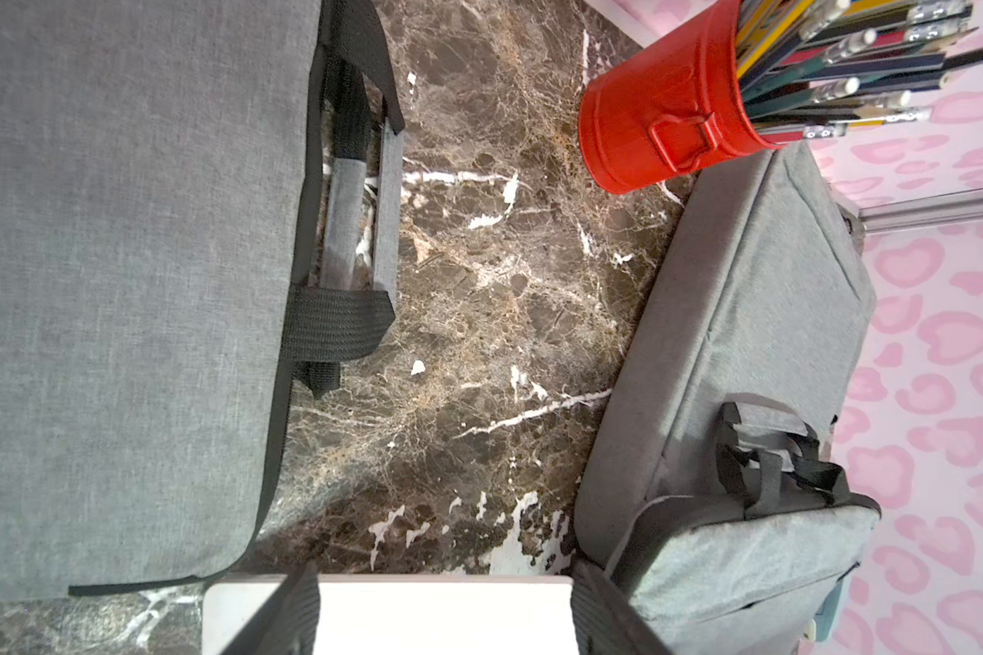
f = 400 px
> Estimate the black ribbed strap at (x=339, y=323)'s real width, not how big it looks in the image.
around 0.035 m
> what is distance of the bag at (x=106, y=318) to the camera
around 0.166 m
